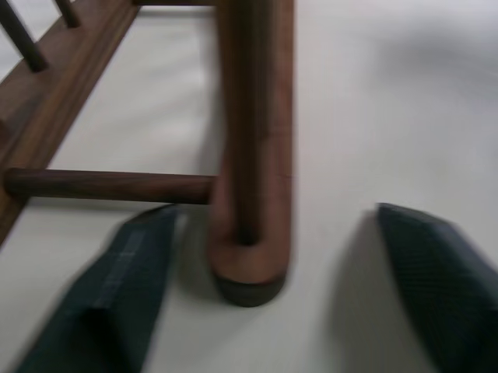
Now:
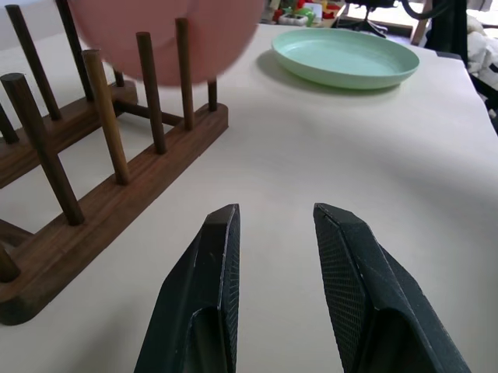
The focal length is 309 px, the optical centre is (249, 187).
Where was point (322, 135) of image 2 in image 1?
out of view
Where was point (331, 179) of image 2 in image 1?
out of view
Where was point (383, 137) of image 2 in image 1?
out of view
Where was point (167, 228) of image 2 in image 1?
[303, 117]
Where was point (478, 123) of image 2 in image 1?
out of view
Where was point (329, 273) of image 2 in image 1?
on the gripper
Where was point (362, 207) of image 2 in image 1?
out of view
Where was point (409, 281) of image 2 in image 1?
on the gripper
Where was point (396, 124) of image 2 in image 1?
out of view
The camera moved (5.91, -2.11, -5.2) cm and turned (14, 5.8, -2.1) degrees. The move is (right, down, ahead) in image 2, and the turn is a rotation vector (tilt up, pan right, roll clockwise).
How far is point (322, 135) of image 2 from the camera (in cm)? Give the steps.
Match in image 1: out of view, so can't triangulate
Depth ≈ 28.0 cm
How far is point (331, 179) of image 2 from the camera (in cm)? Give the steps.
Match in image 1: out of view, so can't triangulate
Depth ≈ 23.0 cm
